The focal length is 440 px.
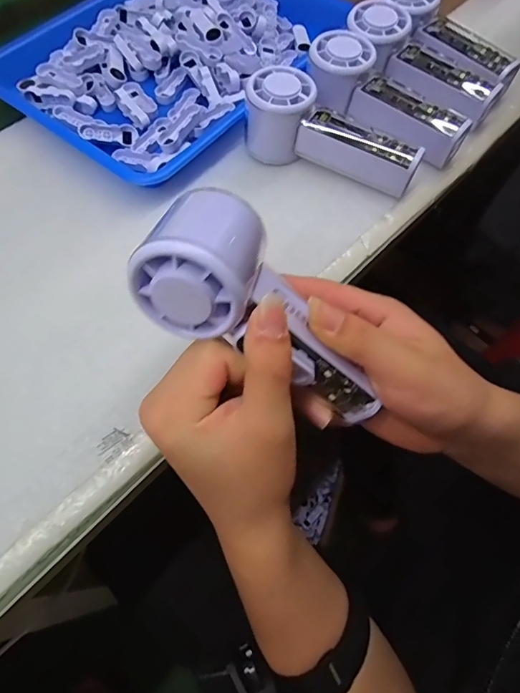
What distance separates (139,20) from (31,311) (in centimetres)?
36.1

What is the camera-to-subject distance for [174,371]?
0.225 m

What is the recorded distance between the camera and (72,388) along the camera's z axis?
299 millimetres

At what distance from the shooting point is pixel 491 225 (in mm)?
558

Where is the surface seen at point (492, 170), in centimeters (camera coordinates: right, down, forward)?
(30.1, -23.0, 58.3)

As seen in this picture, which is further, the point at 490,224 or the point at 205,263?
the point at 490,224

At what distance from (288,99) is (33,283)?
0.248 metres

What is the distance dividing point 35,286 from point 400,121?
0.334 meters

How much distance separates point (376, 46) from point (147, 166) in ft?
0.760

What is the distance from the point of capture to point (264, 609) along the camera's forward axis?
10.31 inches

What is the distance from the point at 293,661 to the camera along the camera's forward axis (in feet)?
0.893

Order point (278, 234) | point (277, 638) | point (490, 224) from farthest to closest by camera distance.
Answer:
1. point (490, 224)
2. point (278, 234)
3. point (277, 638)

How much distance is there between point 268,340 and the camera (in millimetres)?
205

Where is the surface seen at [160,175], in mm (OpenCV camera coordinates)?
(-83, -143, 362)

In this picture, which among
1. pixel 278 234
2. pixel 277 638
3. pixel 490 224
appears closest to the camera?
pixel 277 638

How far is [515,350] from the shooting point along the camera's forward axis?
2.440 ft

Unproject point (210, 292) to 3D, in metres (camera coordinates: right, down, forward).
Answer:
(-0.023, -0.025, 0.200)

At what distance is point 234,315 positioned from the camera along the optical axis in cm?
20.8

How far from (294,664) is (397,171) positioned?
35.1 cm

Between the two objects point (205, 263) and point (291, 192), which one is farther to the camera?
point (291, 192)

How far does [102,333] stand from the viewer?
1.047 feet

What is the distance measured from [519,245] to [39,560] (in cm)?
59.2
